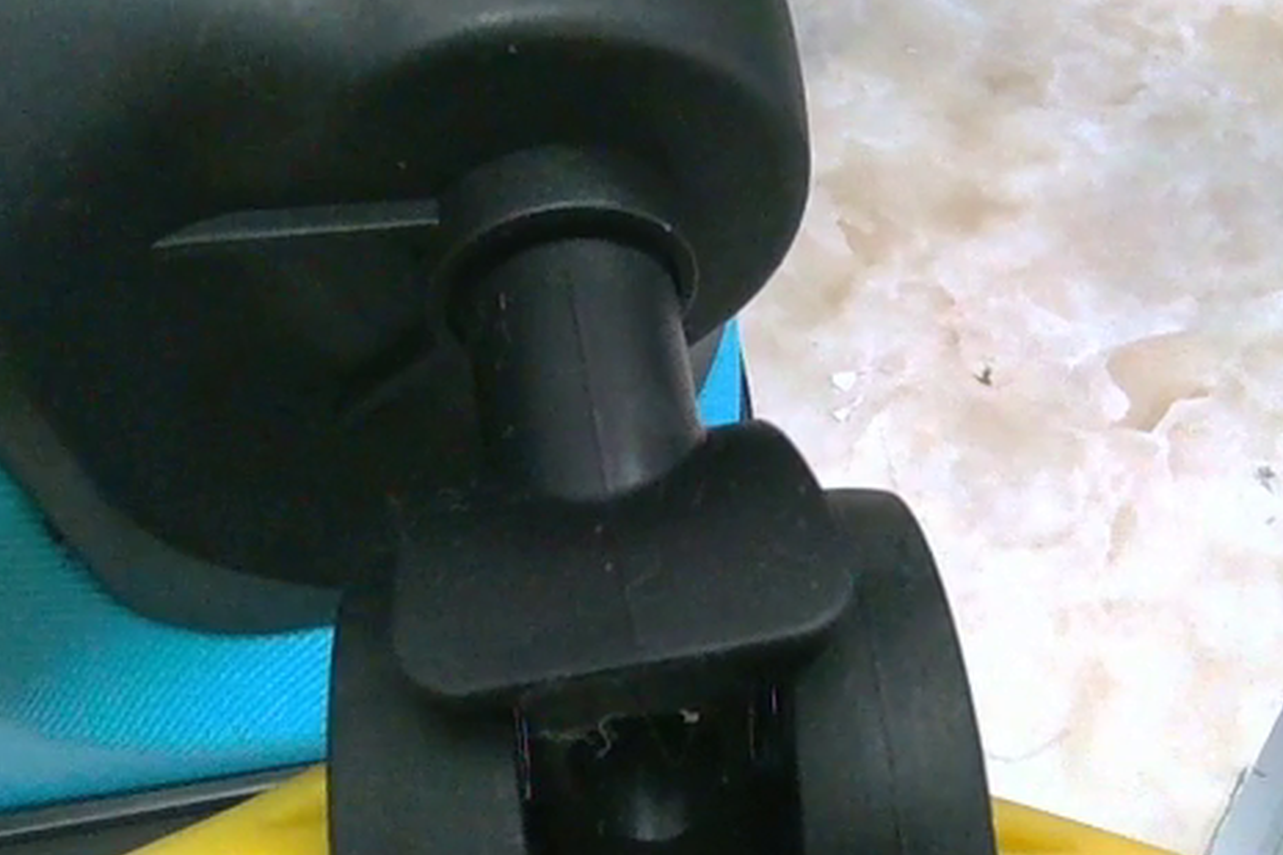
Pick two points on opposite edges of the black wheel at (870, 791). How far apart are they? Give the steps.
Physical span ~ 1.2 cm
Endpoints: (796, 791), (986, 791)
Span in the image = 986 - 796 = 190 px
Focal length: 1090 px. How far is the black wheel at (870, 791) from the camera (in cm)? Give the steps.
Distance = focal length * physical span / span in the image = 1090 * 1.2 / 190 = 6.9 cm
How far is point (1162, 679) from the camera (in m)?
0.281
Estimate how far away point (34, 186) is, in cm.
7.8
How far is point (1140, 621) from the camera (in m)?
0.288
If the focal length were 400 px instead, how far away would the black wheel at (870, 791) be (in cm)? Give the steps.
Distance = focal length * physical span / span in the image = 400 * 1.2 / 190 = 2.5 cm
